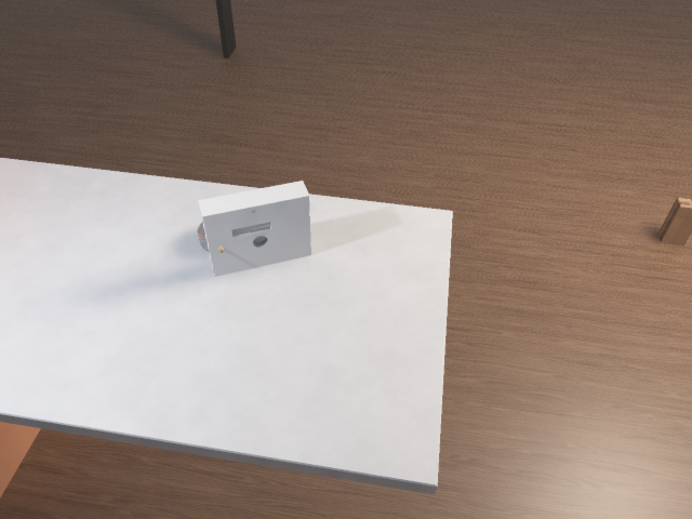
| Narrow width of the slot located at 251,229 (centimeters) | 1.9 |
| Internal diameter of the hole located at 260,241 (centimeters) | 2.8 |
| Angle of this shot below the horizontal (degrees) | 45 |
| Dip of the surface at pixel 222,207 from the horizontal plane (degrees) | 2 |
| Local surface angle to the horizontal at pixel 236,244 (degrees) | 90 |
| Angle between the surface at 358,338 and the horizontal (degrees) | 0 |
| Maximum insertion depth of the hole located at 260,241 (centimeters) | 1.4 |
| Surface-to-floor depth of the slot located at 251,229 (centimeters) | 0.8 |
